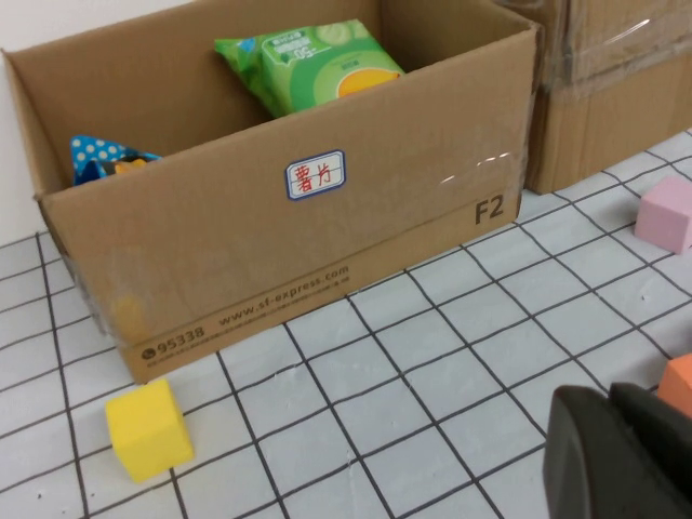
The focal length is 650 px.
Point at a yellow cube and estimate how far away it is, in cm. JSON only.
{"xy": [149, 437], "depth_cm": 35.5}
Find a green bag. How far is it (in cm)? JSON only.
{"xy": [298, 69], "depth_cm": 47.4}
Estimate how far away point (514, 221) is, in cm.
50.7
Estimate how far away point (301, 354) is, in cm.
42.9
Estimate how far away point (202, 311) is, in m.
0.405
